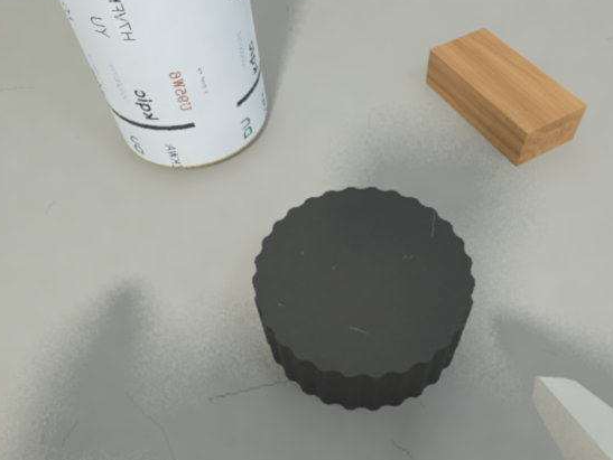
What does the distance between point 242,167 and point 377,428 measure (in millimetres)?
97

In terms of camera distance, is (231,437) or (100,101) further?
(100,101)

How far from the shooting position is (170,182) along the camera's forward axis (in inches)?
7.34

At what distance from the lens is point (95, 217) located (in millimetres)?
180

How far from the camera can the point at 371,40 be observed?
0.740 feet

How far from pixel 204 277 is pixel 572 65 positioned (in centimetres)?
16.1

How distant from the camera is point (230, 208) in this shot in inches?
7.00

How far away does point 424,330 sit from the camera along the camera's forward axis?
124 mm

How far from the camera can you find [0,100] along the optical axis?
219 mm

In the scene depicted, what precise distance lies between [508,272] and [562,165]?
0.048 metres

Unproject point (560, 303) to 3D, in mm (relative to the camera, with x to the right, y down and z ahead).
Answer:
(70, 20, 150)

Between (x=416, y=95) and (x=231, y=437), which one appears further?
(x=416, y=95)

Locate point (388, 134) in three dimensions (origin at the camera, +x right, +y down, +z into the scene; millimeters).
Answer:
(29, -34, 193)

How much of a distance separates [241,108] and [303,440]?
0.336ft

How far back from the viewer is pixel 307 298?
13.1cm

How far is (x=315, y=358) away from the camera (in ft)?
0.399
